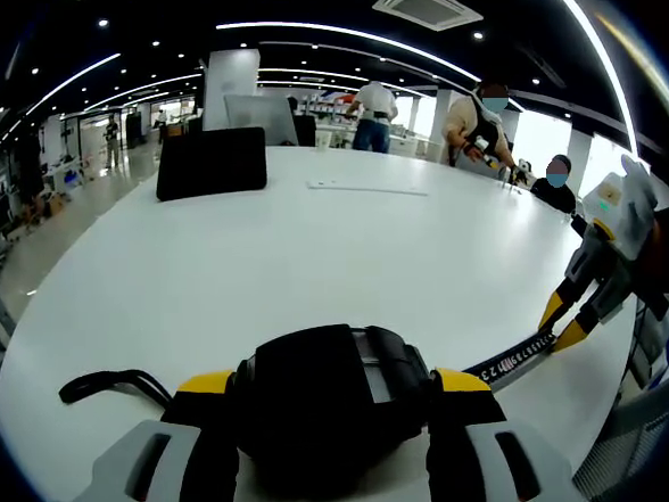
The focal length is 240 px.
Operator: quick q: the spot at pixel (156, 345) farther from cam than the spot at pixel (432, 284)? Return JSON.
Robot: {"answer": false}
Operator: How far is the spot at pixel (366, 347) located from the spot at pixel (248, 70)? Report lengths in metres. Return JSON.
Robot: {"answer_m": 4.732}
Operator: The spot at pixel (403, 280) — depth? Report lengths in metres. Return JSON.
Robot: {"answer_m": 0.259}
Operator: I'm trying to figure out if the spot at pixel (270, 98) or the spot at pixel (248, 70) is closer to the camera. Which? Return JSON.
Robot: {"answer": "spot at pixel (270, 98)"}
